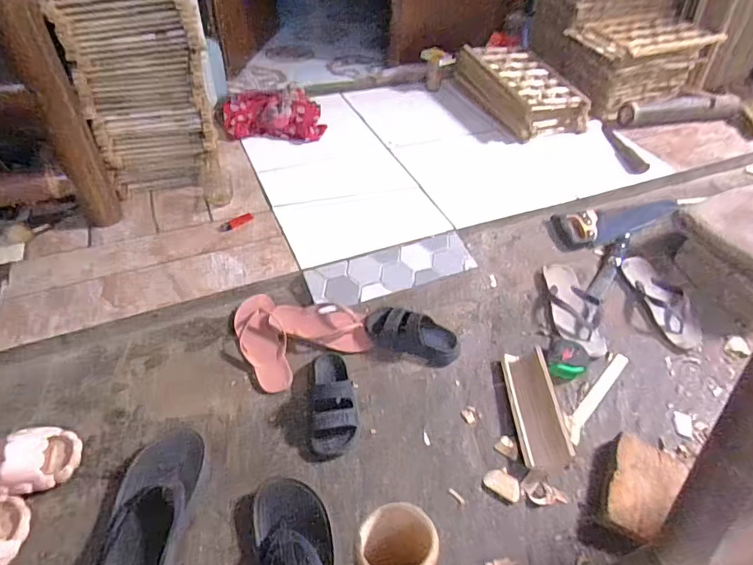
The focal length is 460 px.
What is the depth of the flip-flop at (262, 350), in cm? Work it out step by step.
Endpoints: (248, 298), (279, 392)
Real size ≈ 20.0 cm
Size in pixels = √((279 − 248)² + (392 − 298)²) = 99 px
Distance from the camera = focal length × real size ÷ size in pixels = 460 × 20.0 ÷ 99 = 92.9 cm
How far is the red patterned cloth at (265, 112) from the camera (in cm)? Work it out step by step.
Endpoints: (218, 115), (321, 115)
Real size ≈ 32.5 cm
Size in pixels = 321 − 218 = 103 px
Distance from the camera = focal length × real size ÷ size in pixels = 460 × 32.5 ÷ 103 = 145.1 cm
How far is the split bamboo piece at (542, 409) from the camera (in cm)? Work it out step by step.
Endpoints: (520, 355), (553, 471)
Real size ≈ 22.7 cm
Size in pixels = √((553 − 520)² + (471 − 355)²) = 121 px
Distance from the camera = focal length × real size ÷ size in pixels = 460 × 22.7 ÷ 121 = 86.3 cm
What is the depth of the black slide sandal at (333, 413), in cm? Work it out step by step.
Endpoints: (333, 352), (332, 459)
Real size ≈ 19.1 cm
Size in pixels = √((333 − 332)² + (459 − 352)²) = 107 px
Distance from the camera = focal length × real size ÷ size in pixels = 460 × 19.1 ÷ 107 = 82.1 cm
